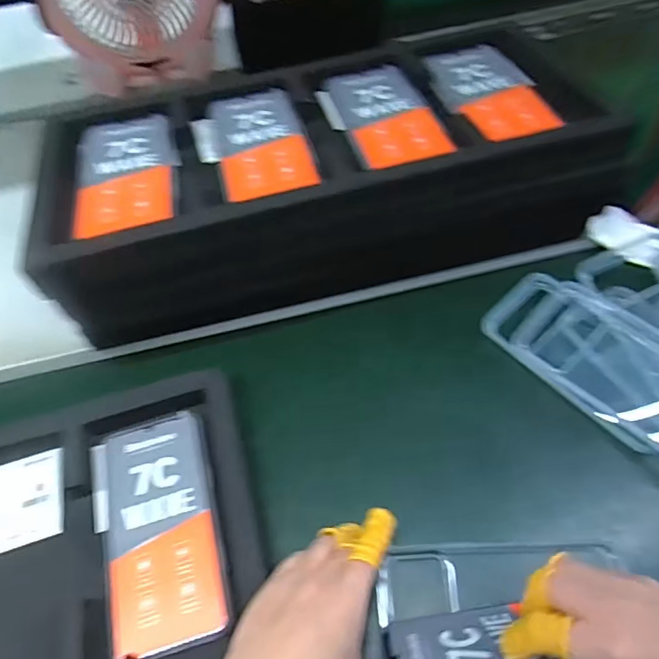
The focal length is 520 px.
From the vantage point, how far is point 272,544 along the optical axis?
15.30 inches

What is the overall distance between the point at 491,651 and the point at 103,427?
32.2 centimetres

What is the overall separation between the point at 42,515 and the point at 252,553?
0.175 metres

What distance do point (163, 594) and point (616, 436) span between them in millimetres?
362

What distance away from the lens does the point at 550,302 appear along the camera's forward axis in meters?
0.463

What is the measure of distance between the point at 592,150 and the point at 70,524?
0.500 m

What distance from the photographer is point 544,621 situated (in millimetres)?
267

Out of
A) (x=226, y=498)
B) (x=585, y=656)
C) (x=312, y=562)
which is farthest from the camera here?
(x=226, y=498)

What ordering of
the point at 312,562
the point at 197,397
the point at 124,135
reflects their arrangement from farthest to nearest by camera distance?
the point at 124,135, the point at 197,397, the point at 312,562

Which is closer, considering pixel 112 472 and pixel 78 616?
pixel 78 616

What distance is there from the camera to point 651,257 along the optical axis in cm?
46.5

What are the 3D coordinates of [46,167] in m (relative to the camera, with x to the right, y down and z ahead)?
(-0.245, -0.141, 0.451)

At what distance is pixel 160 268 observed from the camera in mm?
400

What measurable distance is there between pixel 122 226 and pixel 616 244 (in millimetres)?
432

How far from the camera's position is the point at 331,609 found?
11.67 inches

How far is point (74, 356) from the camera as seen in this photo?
481 millimetres

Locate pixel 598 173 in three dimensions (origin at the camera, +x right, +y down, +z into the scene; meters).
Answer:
(0.225, -0.130, 0.435)

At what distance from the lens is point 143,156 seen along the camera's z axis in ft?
1.522

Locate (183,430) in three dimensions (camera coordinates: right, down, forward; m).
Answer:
(-0.117, 0.081, 0.419)

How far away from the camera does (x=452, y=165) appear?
1.322 feet

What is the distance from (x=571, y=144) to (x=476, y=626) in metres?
0.352

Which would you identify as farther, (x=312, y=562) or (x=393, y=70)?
(x=393, y=70)

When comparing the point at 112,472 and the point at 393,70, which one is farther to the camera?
the point at 393,70
